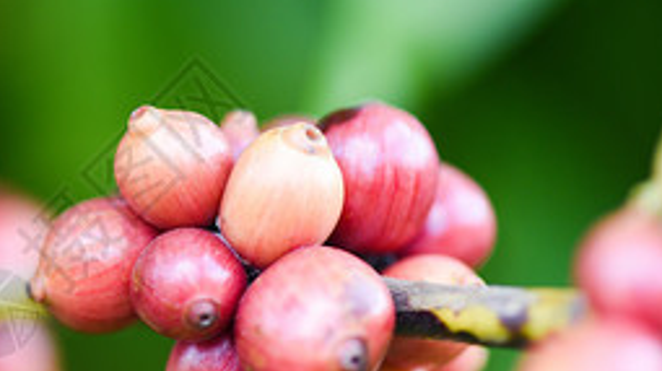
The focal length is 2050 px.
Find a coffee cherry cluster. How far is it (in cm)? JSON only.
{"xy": [281, 276], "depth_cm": 16.2}
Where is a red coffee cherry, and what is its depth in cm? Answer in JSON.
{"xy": [315, 328], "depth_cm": 15.7}
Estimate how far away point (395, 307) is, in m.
0.162
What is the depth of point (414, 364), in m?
0.175
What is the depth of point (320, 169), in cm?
16.5
